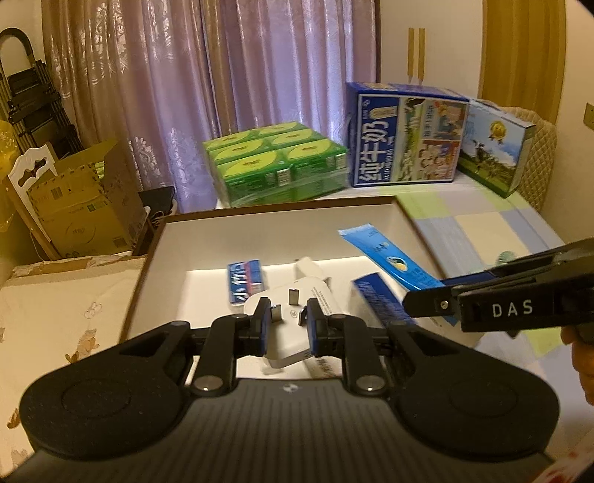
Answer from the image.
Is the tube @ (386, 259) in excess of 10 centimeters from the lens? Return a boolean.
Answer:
True
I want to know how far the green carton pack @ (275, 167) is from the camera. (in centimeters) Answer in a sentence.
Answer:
The depth of the green carton pack @ (275, 167) is 51.2 centimeters.
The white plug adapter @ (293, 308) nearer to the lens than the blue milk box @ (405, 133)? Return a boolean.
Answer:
True
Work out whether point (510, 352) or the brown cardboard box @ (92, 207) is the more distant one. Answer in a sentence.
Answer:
Of point (510, 352) and the brown cardboard box @ (92, 207), the more distant from the viewpoint is the brown cardboard box @ (92, 207).
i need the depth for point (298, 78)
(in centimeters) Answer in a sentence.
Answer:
Point (298, 78) appears at a camera distance of 128.9 centimeters.
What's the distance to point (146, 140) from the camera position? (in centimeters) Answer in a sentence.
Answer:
The depth at point (146, 140) is 140.7 centimeters.
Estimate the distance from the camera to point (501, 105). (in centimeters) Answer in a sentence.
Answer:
Point (501, 105) has a depth from the camera of 62.5 centimeters.
